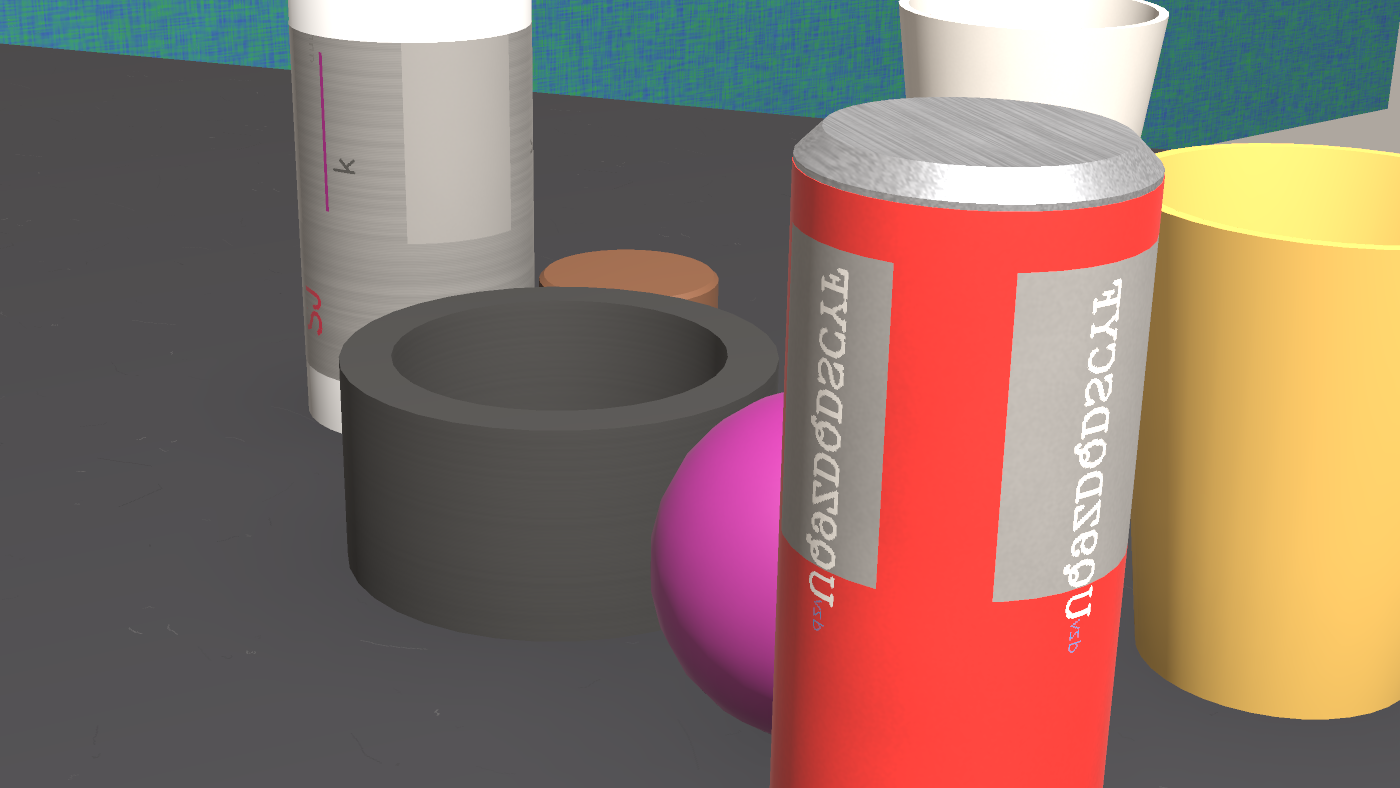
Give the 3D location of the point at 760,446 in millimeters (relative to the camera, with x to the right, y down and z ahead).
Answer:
(11, 10, 365)

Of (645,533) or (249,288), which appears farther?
(249,288)

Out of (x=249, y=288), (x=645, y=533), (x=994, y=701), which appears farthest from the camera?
(x=249, y=288)

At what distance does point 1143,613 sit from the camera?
1.377 ft

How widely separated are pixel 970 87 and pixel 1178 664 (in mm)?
240

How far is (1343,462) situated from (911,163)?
0.146 meters

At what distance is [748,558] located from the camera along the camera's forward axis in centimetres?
35.6

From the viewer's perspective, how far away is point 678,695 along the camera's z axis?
40.6 centimetres

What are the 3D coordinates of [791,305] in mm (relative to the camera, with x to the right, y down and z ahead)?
(13, -13, 293)

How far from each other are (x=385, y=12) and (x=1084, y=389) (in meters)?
0.267

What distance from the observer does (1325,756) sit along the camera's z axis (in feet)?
1.273

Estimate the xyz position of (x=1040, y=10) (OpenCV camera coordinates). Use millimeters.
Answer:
(112, -126, 661)

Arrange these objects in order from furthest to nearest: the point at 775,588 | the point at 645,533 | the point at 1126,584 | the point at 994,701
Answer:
the point at 1126,584, the point at 645,533, the point at 775,588, the point at 994,701

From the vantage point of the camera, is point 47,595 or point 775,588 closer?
point 775,588

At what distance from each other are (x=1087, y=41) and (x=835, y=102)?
3.683 meters

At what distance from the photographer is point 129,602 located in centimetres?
44.0

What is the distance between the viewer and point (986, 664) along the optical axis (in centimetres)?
28.9

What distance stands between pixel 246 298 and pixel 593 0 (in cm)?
320.5

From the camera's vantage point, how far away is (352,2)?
49.3 centimetres

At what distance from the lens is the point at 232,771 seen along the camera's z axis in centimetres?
37.5

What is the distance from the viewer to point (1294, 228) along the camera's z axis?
1.421ft

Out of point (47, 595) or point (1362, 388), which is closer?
point (1362, 388)
